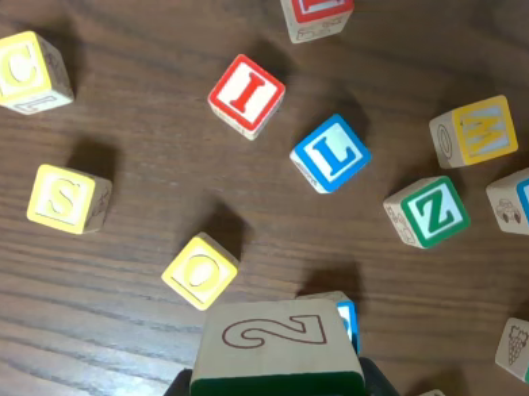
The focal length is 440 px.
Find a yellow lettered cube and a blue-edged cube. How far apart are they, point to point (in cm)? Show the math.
Yellow lettered cube: at (200, 272), depth: about 22.8 cm
Blue-edged cube: at (329, 157), depth: about 22.5 cm
Offset across the image: about 8.9 cm
Depth offset = 22.8 - 22.5 = 0.3 cm
Straight-line distance = sqrt(offset across the image^2 + depth offset^2) = sqrt(8.9^2 + 0.3^2) = 8.9 cm
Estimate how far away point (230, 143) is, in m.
0.25
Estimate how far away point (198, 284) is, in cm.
22.9
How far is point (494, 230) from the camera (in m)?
0.26
